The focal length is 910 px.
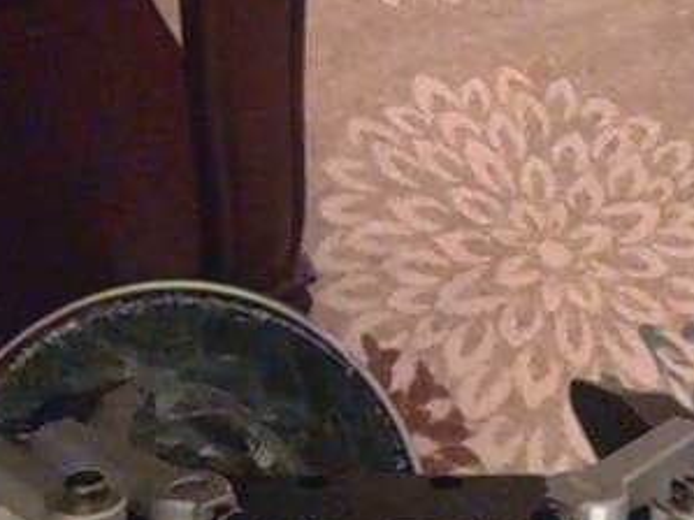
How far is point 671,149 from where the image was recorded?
930mm

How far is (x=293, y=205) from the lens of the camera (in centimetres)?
64.6

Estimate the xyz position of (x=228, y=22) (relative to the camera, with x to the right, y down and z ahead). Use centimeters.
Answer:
(-6.6, -13.3, 49.4)

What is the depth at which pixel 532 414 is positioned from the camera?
75.5 centimetres

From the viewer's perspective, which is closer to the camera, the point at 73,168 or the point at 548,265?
the point at 73,168

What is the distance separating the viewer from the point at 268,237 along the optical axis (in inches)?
26.18

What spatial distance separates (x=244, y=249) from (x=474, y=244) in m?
0.254

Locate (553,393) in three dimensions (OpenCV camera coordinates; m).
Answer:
(0.169, 0.109, 0.765)

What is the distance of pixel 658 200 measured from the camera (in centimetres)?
89.2

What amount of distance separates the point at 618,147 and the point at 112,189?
0.508 metres

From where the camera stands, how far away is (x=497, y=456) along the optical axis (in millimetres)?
730

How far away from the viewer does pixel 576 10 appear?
1013mm

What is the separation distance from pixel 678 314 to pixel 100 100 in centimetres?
54.0

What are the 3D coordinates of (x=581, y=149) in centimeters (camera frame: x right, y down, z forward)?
(23.3, -11.1, 90.7)

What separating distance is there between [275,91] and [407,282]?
289 mm

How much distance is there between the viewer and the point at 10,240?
2.172ft

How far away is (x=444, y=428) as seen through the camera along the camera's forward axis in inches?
28.99

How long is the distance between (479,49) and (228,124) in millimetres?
475

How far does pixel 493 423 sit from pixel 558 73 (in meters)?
0.406
